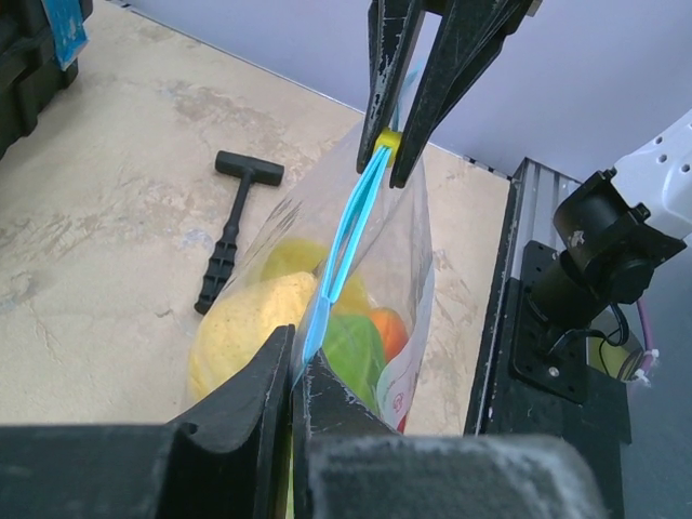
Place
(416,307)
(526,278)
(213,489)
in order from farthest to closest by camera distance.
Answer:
(526,278), (416,307), (213,489)

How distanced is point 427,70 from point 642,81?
22.74 inches

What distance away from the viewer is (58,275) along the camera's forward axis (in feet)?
1.181

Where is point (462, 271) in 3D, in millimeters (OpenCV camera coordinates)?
(123, 13, 504)

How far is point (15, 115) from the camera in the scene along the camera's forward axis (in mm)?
426

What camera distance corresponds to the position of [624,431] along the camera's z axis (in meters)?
0.411

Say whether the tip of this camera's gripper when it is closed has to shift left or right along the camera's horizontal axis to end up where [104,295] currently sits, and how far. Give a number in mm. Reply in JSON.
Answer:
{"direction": "left", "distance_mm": 177}

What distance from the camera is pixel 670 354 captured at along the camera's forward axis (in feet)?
1.634

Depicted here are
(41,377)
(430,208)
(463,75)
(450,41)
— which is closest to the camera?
(450,41)

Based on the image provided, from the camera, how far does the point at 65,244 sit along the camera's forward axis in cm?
38.0

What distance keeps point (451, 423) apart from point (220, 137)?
1.297 feet

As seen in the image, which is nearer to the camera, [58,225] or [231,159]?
[58,225]

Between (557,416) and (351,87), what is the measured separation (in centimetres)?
53.7

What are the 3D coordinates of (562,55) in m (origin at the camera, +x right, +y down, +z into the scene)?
(0.273, -0.258, 0.603)

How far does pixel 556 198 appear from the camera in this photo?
25.72 inches

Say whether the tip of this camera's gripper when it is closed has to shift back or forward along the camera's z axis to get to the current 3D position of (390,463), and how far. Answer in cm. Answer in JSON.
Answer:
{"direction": "back", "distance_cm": 11.6}

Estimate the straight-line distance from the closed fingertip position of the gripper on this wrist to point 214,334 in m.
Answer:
0.095

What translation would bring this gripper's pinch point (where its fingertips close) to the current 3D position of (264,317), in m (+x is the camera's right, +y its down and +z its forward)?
(-0.024, 0.003, 0.079)

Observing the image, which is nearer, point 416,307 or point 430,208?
point 416,307

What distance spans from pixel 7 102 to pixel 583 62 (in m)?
0.644

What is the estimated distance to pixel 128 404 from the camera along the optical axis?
0.310 meters

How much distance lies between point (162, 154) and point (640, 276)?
1.525 feet

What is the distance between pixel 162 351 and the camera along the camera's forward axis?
0.343 metres

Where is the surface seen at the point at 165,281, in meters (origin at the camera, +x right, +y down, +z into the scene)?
(-0.153, 0.019, 0.386)

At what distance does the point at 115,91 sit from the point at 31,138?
0.423ft

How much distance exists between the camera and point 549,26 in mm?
587

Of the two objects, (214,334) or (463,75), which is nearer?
(463,75)
